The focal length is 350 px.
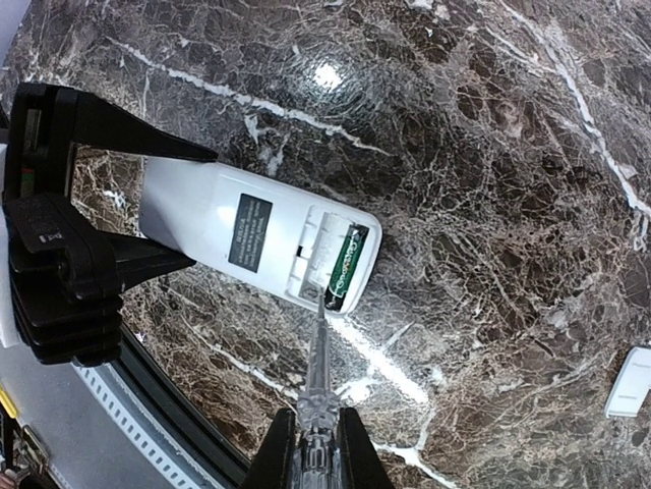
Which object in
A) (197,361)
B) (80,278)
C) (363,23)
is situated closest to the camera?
(80,278)

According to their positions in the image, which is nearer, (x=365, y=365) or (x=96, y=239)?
(x=96, y=239)

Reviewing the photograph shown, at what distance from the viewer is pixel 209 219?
17.1cm

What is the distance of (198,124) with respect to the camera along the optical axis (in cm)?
22.1

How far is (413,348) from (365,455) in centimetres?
14.0

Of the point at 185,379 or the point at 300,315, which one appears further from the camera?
the point at 185,379

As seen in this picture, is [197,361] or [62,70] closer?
[197,361]

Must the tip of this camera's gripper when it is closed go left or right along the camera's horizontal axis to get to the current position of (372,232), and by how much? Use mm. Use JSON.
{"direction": "right", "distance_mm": 26}

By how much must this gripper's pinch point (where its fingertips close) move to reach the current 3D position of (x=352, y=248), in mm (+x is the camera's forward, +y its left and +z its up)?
(68, -17, 51)

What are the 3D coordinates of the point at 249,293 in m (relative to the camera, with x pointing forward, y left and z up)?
(0.225, 0.043, -0.032)

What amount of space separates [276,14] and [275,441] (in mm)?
231

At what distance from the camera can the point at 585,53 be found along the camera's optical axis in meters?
0.138

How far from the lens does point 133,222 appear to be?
25.2 centimetres

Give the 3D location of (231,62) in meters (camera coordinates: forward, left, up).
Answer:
(0.207, 0.057, 0.122)

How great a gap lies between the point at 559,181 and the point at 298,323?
0.177m

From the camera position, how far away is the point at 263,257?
0.169 metres

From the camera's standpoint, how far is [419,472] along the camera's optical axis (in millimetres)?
204

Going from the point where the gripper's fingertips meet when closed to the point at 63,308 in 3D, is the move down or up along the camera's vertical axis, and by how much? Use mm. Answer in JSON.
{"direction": "up", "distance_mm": 38}

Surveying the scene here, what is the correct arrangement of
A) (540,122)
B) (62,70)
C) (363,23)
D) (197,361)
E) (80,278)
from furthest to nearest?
(62,70) > (197,361) > (363,23) > (540,122) > (80,278)

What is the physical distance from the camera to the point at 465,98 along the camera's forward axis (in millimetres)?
167

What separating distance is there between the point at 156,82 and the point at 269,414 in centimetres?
26.4

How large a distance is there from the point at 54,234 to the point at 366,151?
160 millimetres

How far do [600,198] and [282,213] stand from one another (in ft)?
0.577

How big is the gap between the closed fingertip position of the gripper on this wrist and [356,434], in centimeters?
2.5

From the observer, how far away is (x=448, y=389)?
191 mm

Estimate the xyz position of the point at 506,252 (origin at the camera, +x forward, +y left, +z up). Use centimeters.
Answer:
(17.2, -10.4, -0.4)

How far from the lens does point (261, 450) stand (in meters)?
0.066
